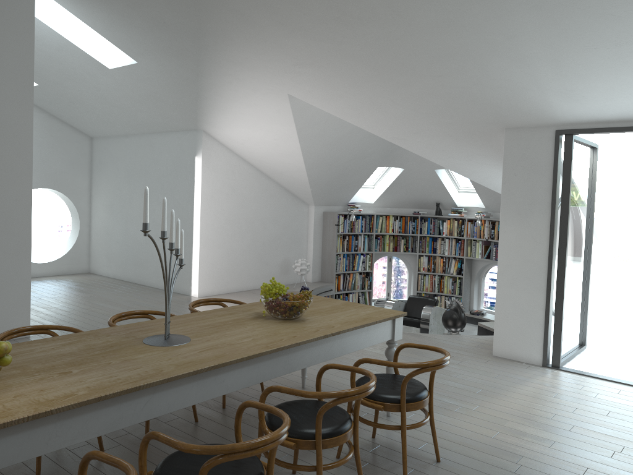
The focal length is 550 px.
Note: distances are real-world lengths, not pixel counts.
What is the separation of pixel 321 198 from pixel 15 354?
7.77 m

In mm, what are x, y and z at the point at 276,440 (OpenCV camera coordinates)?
(-156, 845, 2115)

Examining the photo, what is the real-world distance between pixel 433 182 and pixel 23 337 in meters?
7.34

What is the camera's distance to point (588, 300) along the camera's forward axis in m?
6.29

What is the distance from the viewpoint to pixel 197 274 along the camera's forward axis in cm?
859

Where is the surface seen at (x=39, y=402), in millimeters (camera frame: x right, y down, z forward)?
(-1087, 712, 2148)

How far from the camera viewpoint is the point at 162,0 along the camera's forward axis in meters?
5.49

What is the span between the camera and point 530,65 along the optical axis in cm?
477

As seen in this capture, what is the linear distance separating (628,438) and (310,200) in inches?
274

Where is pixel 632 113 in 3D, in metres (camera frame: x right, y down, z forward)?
(2.87, -0.98, 4.97)

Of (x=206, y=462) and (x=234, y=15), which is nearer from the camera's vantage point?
(x=206, y=462)

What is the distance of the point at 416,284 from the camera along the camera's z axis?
11.1 metres

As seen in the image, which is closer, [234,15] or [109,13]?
[234,15]

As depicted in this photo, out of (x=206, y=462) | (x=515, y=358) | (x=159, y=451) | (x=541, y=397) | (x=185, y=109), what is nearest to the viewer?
(x=206, y=462)

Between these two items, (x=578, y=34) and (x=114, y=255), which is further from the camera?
(x=114, y=255)

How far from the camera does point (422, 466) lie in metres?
3.40

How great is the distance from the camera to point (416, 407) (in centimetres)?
325

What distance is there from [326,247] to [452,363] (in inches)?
208

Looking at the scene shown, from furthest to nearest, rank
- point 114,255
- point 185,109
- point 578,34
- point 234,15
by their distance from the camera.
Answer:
point 114,255
point 185,109
point 234,15
point 578,34

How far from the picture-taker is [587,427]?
4.10m

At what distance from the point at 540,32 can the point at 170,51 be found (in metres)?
4.09

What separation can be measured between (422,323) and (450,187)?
3.16m

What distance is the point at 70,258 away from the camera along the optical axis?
1041 centimetres
